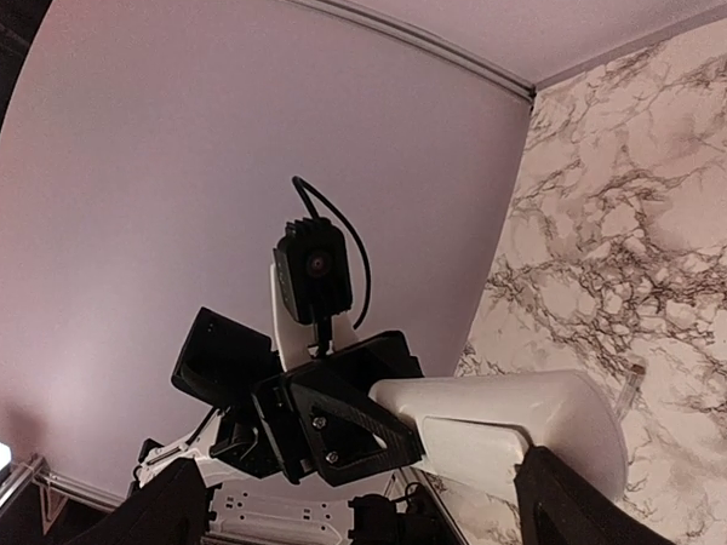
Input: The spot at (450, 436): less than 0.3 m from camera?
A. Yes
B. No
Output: A
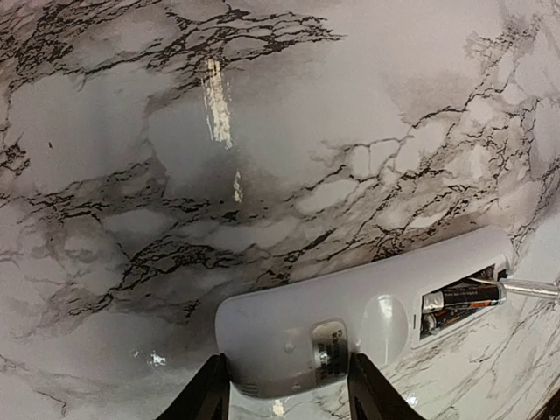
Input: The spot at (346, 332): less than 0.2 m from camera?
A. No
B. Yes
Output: B
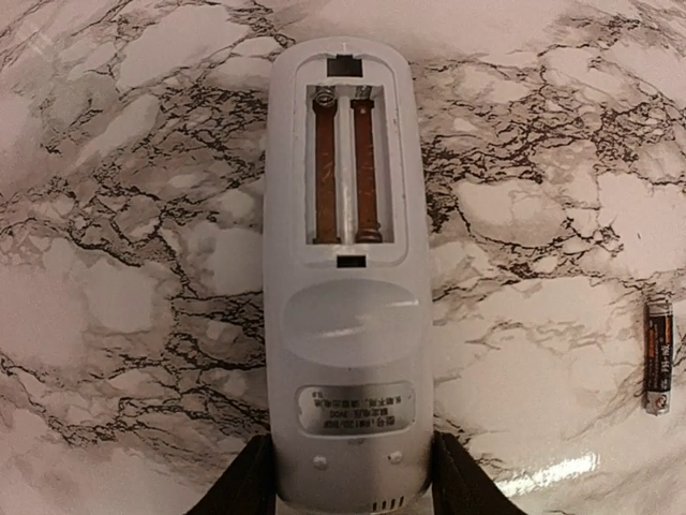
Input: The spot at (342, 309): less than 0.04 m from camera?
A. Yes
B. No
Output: B
